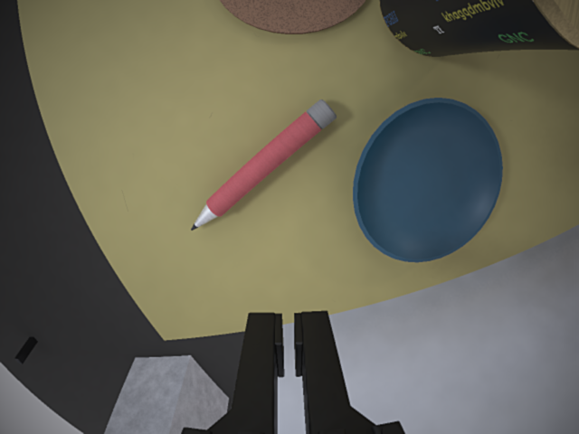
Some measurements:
<question>Which lies at a shorter distance from the camera: the spot at pixel [204, 384] or the bowl seen at [427, 180]?
A) the spot at pixel [204, 384] B) the bowl seen at [427, 180]</question>
<answer>B)</answer>
<question>Tell me the distance from the viewpoint to the spot at pixel [36, 54].
A) 5.2 inches B) 2.0 inches C) 3.3 inches</question>
<answer>A)</answer>
<question>If I drew a straight line from the marker seen at [267, 161] to the bowl seen at [427, 180], how long would it be?
A) 4.4 inches B) 6.8 inches</question>
<answer>A)</answer>
<question>the depth at the marker seen at [267, 161]?
A) 11.0 inches B) 6.5 inches</question>
<answer>B)</answer>
<question>Which is farther from the spot the photo was taken from, the spot at pixel [510, 239] or the spot at pixel [63, 283]?
A) the spot at pixel [63, 283] B) the spot at pixel [510, 239]</question>
<answer>A)</answer>
<question>how far the spot at pixel [63, 283] from the spot at pixel [564, 89]
A) 109.9 inches B) 73.0 inches C) 165.7 inches</question>
<answer>B)</answer>
<question>How far from the camera would you say the spot at pixel [275, 39] is?
A) 11.7 inches B) 48.5 inches C) 23.8 inches D) 5.8 inches</question>
<answer>D)</answer>
